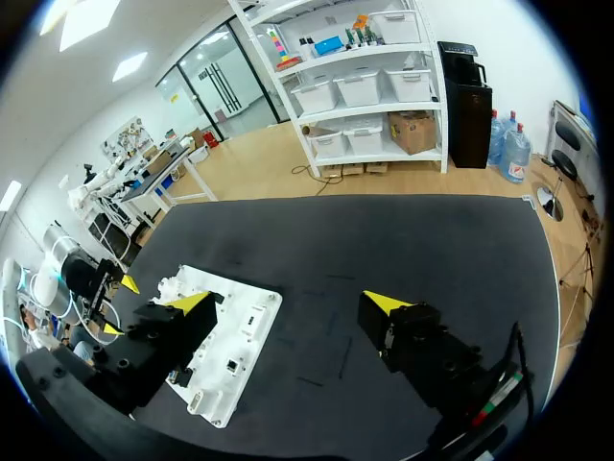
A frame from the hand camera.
Operator: Which one's nearer, point (x=152, y=203) or point (x=412, y=165)?
Robot: Point (x=412, y=165).
Operator: Let me know the depth of point (x=250, y=331).
Robot: Approximately 0.25 metres.
Operator: point (x=317, y=128) further from lens than point (x=155, y=101)
Yes or no?
Robot: no
Operator: Which one is more distant from the lens: point (x=445, y=248) or point (x=127, y=174)?
Robot: The more distant is point (x=127, y=174).
Operator: How far do you reckon point (x=152, y=203) is from point (x=317, y=128)?
Robot: Best guess: 3.13 metres.
